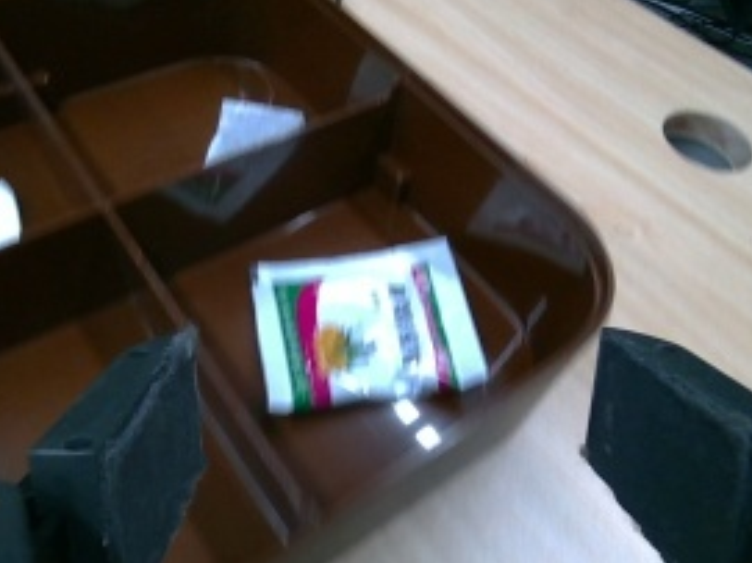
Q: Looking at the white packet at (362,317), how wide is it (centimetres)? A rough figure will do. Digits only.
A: 8
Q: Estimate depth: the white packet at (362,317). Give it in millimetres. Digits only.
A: 227
